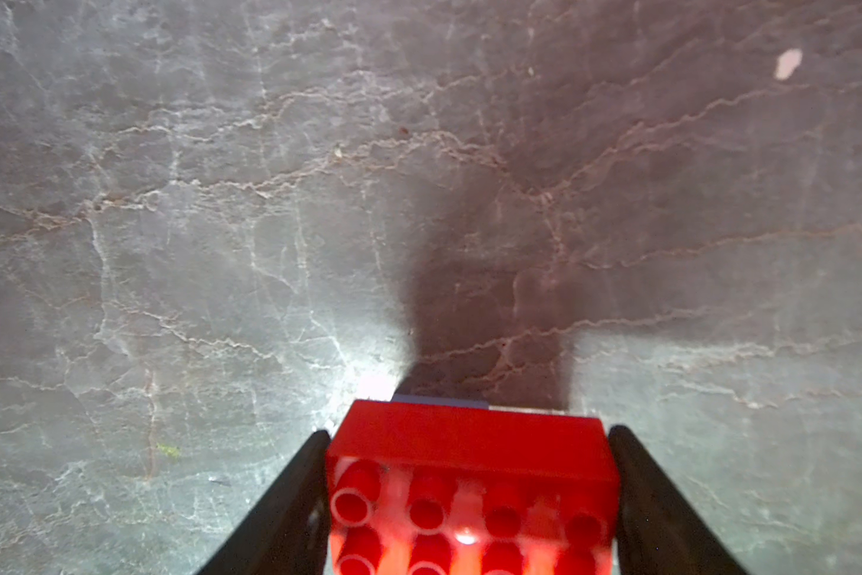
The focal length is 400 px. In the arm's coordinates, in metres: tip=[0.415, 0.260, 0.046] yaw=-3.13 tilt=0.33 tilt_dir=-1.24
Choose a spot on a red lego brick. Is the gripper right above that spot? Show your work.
Red lego brick: at (476, 498)
Spot straight below the gripper: (474, 455)
Error right in the image ≈ 0.002 m
Error up in the image ≈ 0.000 m
Image right, in the arm's axes = (cos(yaw), sin(yaw)) = (cos(-3.13), sin(-3.13)) = (-1.000, -0.012)
Image up, in the arm's axes = (-sin(yaw), cos(yaw)) = (0.012, -1.000)
Move = error right × image right + error up × image up = 0.002 × (-1.000, -0.012) + 0.000 × (0.012, -1.000) = (-0.002, 0.000) m
Goal = tip + move = (0.415, 0.260) + (-0.002, 0.000) = (0.413, 0.260) m
Length of the move = √((-0.002)² + 0.000²) = 0.002 m
Lined up (within 0.02 m)? 0.002 < 0.02, so yes
